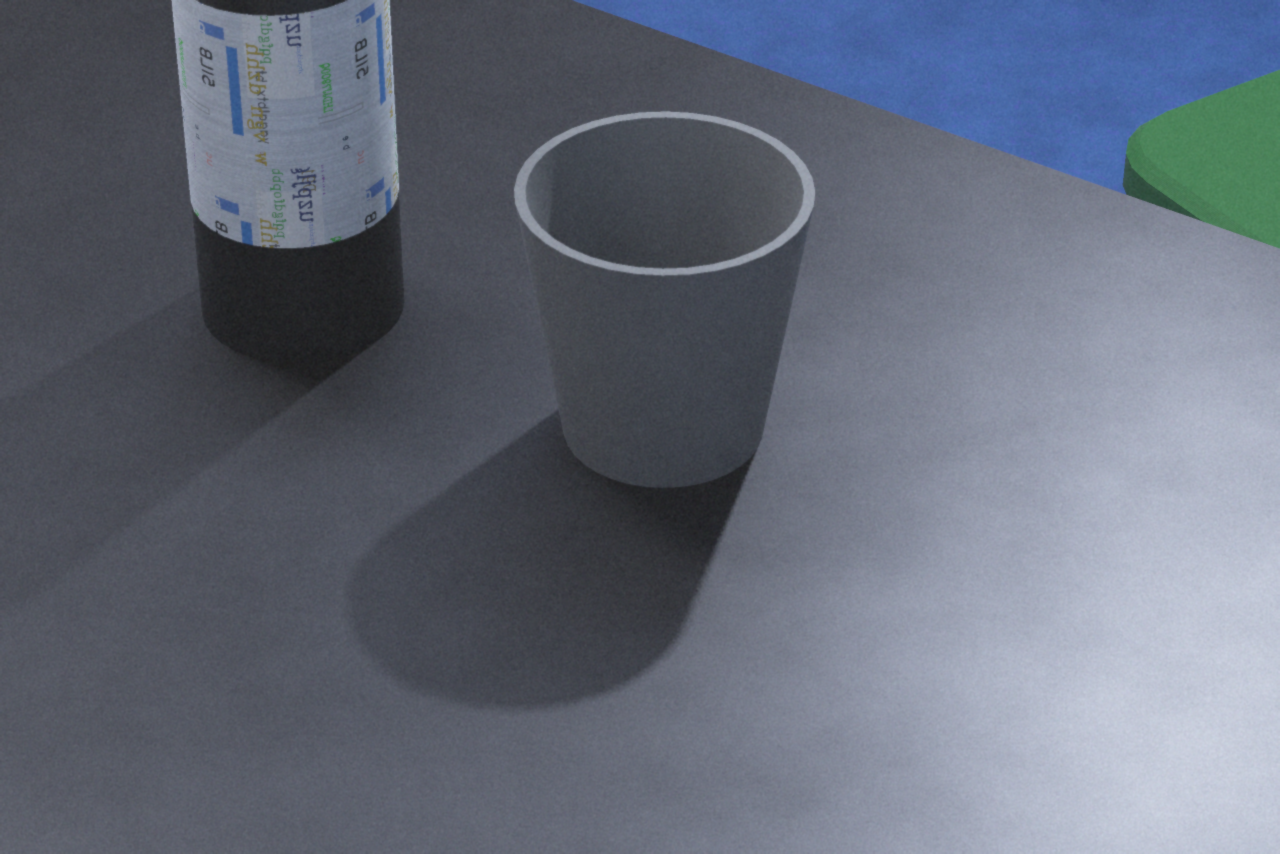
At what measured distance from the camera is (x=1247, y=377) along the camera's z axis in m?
0.963

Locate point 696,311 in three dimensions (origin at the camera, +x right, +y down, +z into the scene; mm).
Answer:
(15, -30, 875)

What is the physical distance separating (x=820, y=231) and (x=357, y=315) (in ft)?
0.495

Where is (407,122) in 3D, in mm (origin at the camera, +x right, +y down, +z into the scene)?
(-75, -98, 1074)

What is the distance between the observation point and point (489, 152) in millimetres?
1060

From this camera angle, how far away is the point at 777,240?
87.7 centimetres

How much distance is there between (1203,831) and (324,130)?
1.012ft

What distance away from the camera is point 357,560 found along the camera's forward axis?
896 millimetres

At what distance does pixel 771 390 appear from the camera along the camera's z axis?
926mm

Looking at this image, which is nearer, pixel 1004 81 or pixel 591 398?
pixel 591 398

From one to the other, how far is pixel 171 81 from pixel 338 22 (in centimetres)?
20.0

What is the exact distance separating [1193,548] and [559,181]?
0.654 ft

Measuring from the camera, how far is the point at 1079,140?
2450 mm

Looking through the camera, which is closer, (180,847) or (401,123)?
(180,847)

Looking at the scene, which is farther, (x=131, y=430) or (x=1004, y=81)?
(x=1004, y=81)

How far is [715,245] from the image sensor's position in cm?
94.1

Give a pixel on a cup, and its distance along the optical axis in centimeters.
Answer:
(656, 334), 88.0 centimeters

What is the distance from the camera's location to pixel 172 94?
3.570 ft
